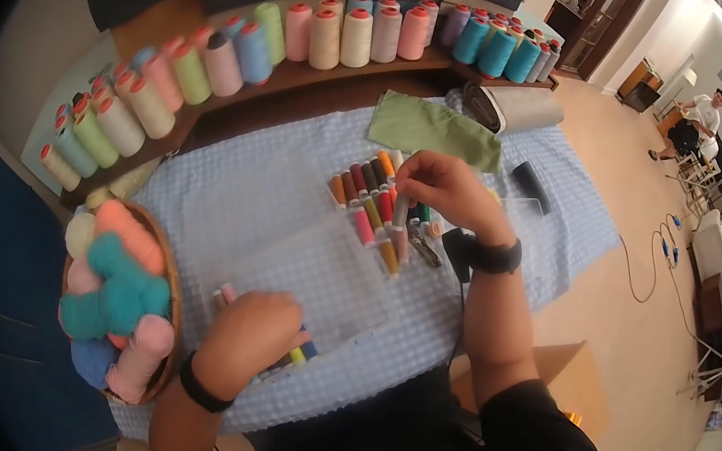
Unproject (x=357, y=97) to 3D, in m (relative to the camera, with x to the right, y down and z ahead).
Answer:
(-0.010, -0.263, 0.524)

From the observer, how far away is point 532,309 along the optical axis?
0.400 metres

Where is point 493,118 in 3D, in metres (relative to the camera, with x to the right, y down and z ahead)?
(0.273, -0.225, 0.496)

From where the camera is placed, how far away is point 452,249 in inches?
13.09

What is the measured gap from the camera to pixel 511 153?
0.520m

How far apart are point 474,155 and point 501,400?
1.310ft

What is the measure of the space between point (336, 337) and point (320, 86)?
1.534ft

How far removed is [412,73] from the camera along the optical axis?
0.535 m

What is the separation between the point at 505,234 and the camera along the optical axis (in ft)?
0.945

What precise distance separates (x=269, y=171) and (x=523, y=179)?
483mm

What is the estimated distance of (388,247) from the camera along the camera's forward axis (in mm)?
406

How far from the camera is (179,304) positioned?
288 mm

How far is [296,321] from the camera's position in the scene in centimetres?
28.1

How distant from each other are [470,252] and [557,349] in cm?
74.0

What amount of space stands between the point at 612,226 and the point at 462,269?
0.551 meters

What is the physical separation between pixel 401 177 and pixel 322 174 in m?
0.164

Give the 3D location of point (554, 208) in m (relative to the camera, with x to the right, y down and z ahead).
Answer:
(0.407, -0.037, 0.479)

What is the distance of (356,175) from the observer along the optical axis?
0.446 metres
